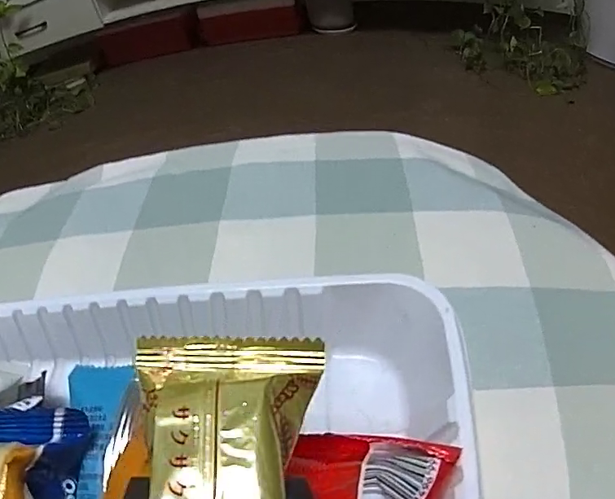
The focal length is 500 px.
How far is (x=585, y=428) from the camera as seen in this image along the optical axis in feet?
0.557

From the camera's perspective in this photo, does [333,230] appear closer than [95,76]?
Yes

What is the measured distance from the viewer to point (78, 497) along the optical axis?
0.435 ft

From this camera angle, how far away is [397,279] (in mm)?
194

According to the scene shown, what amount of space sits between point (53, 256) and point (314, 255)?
0.157 meters

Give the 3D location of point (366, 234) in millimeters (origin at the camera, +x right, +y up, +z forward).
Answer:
(30, 8, 255)

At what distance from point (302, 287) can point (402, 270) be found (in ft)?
0.200

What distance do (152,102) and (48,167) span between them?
374 millimetres

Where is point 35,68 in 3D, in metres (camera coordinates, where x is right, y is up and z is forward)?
(-0.991, 0.763, 1.651)

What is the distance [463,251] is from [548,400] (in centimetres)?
8.5

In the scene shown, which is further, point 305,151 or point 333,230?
point 305,151

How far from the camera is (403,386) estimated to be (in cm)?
19.1

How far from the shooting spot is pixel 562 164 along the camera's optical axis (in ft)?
3.500

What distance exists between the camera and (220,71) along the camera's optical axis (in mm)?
1525

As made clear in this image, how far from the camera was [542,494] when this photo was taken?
0.153m

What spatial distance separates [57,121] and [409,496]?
169.5cm

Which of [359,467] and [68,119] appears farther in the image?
[68,119]

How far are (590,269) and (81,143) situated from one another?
141.9 cm

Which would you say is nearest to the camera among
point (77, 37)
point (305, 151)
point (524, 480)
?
point (524, 480)

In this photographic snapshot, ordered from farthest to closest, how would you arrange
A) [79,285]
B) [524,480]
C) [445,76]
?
[445,76], [79,285], [524,480]

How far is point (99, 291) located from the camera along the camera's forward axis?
0.813 feet

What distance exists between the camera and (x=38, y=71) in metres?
1.654

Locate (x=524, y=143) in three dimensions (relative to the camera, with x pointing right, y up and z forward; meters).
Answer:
(0.528, 0.278, 1.124)
